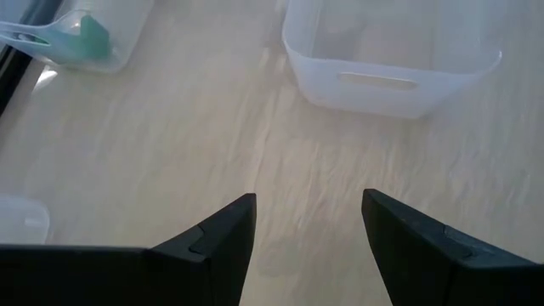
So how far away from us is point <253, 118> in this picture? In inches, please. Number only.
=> 10.5
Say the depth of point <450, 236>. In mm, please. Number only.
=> 67
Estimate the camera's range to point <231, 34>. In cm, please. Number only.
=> 29.8
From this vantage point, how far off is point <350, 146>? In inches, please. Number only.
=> 9.7
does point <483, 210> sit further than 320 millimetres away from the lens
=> Nope
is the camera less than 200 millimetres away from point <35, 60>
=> Nope
